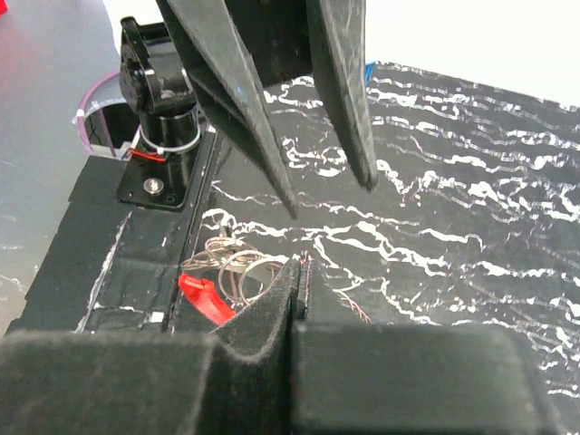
Please report the distance between the lens and pixel (286, 110). Roughly is fine.
Estimated at 548 millimetres.
Please report the distance between the lens and pixel (307, 22). Roughly is fine.
Estimated at 155 millimetres.
Please report the distance between the lens and pixel (122, 28). Roughly is fine.
Estimated at 348 millimetres.
Please report the distance between the lens and pixel (289, 159). Roughly is fine.
Estimated at 496 millimetres.
Please report the distance between the lens and pixel (525, 219). Roughly is fine.
Estimated at 503 millimetres.
Please report the distance between the lens and pixel (444, 153). Roughly is fine.
Estimated at 551 millimetres.
